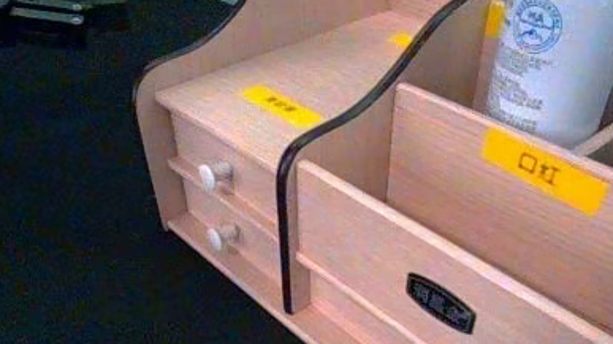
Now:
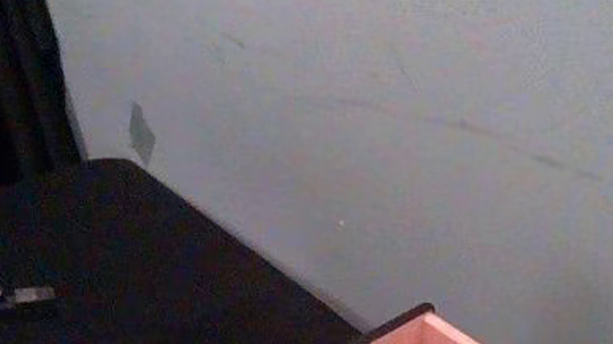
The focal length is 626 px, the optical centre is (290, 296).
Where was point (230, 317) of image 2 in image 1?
hidden
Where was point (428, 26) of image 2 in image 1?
out of view
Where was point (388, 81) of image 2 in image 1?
out of view
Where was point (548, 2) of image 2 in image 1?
out of view
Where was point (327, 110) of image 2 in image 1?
out of view
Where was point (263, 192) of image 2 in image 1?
out of view
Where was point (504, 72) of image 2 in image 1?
out of view
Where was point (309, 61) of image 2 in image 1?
out of view
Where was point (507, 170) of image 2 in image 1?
out of view
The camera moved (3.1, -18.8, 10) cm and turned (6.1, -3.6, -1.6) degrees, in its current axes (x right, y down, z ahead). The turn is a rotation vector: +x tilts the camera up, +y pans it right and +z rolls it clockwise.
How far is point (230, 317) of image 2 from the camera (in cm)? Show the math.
In image 1: hidden, so can't triangulate
Depth: about 50.0 cm
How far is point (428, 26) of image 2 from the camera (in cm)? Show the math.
In image 1: out of view, so can't triangulate
Depth: about 31.9 cm
